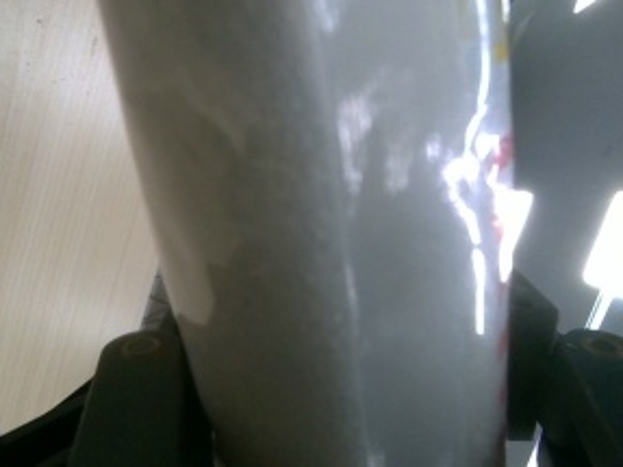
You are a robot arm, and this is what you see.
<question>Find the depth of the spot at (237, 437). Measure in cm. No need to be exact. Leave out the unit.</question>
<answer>6</answer>
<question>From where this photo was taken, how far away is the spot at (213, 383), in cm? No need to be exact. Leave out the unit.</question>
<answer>6</answer>
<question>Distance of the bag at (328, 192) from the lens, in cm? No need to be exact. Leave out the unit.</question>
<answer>5</answer>
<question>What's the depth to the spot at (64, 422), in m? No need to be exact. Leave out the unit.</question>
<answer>0.07</answer>
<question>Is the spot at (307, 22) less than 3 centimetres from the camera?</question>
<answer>No</answer>
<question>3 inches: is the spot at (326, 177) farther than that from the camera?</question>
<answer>No</answer>
